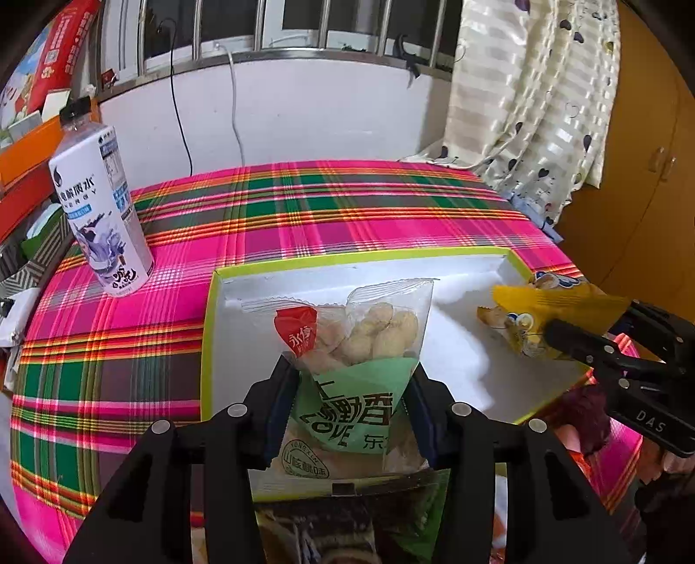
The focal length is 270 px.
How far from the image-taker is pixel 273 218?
0.958 ft

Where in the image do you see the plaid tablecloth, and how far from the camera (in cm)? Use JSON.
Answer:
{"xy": [326, 217], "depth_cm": 30.1}

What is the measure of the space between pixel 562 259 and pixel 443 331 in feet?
0.978

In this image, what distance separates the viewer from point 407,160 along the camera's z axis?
0.490m

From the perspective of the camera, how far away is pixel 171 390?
0.480ft

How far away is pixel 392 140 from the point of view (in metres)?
0.610

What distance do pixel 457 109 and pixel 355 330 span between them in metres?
0.595

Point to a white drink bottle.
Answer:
(100, 208)

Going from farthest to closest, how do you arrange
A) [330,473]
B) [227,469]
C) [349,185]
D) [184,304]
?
[349,185], [184,304], [330,473], [227,469]

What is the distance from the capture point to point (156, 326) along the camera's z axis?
0.177m

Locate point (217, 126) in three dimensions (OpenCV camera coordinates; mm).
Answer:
(-291, -375, 471)

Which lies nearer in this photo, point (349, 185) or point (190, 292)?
point (190, 292)

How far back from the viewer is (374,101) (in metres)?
0.521

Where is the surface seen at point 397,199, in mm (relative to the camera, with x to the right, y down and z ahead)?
(72, -128, 353)

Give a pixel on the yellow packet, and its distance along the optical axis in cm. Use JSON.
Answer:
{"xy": [539, 317], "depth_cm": 13.6}

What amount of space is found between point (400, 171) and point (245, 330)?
1.282 feet

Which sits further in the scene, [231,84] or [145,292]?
[231,84]

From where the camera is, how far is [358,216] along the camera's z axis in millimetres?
310

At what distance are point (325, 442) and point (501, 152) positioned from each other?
83.5 cm

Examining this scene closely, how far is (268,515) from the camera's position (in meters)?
0.086
